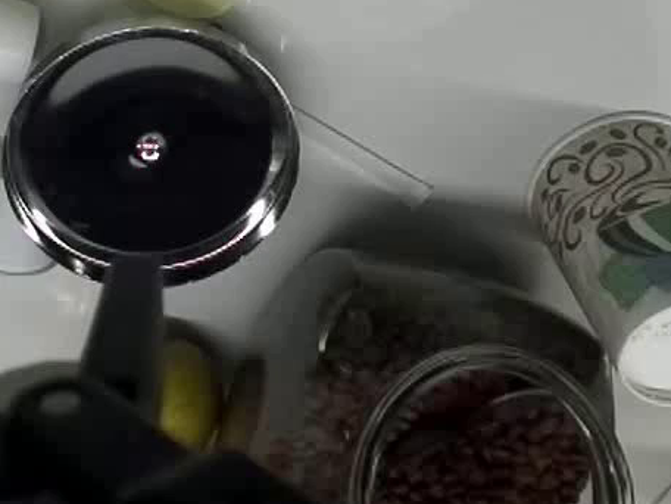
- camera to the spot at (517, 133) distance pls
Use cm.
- Maybe 51.3 cm.
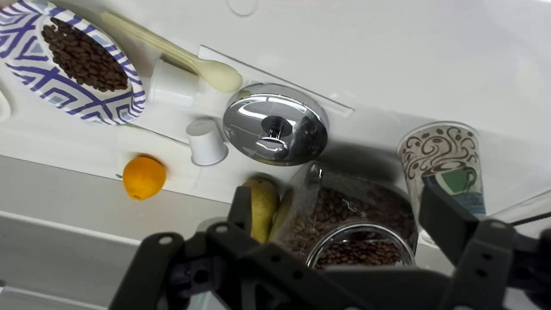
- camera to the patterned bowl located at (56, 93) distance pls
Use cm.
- Maybe 36.9 cm.
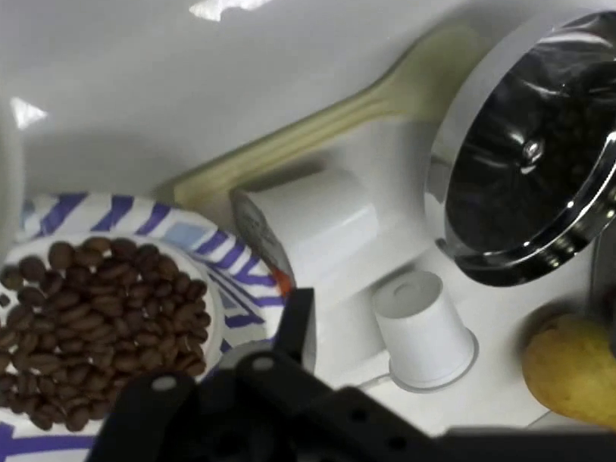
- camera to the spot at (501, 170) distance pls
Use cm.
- Maybe 25.6 cm.
